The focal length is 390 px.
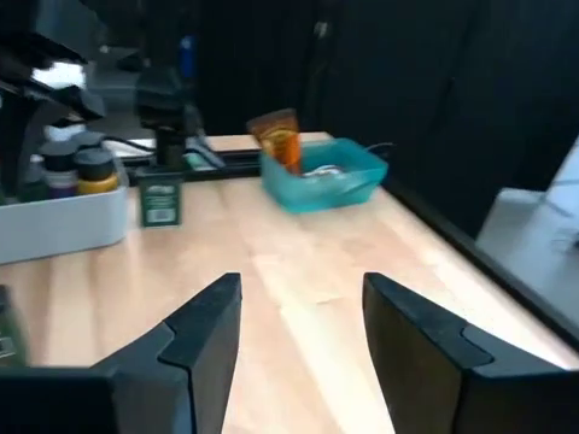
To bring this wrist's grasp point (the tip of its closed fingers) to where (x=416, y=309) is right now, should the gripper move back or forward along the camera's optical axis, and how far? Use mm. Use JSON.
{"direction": "back", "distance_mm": 28}

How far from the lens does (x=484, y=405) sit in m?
0.056

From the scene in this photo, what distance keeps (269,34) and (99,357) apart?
1216mm

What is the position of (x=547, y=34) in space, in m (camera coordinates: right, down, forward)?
(0.941, -0.670, 1.479)

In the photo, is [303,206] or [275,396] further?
[303,206]

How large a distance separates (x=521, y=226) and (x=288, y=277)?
8.059ft

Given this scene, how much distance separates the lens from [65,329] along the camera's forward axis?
37.1cm

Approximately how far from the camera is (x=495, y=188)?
1.895m

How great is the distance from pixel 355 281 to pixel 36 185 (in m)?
0.404

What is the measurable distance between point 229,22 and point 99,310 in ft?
3.896

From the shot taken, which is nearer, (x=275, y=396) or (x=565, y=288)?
(x=275, y=396)

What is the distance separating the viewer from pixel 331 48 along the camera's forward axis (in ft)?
4.277

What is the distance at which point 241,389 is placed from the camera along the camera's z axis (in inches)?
13.78

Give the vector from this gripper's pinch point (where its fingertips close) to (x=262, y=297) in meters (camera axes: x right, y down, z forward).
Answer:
(-0.036, 0.074, 0.343)

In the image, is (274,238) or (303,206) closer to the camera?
(274,238)

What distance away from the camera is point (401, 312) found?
8.1cm

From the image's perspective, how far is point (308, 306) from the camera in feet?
1.481

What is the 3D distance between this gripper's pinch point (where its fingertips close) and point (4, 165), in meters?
0.276

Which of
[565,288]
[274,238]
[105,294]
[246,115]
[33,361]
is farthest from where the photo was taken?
[565,288]

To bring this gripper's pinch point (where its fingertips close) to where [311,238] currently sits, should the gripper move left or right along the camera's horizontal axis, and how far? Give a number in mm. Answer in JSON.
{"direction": "right", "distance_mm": 28}

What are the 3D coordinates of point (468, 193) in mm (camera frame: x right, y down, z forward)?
(827, -109, 1854)

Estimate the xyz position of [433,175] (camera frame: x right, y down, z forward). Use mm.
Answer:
(619, -179, 1720)

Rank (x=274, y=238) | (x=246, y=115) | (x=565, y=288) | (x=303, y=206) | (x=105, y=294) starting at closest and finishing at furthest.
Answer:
(x=105, y=294) → (x=274, y=238) → (x=303, y=206) → (x=246, y=115) → (x=565, y=288)

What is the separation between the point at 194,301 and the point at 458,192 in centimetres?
192.2

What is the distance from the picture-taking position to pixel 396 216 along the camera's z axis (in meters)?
0.652

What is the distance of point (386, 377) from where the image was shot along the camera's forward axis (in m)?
0.089

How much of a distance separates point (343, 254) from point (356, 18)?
101.3cm
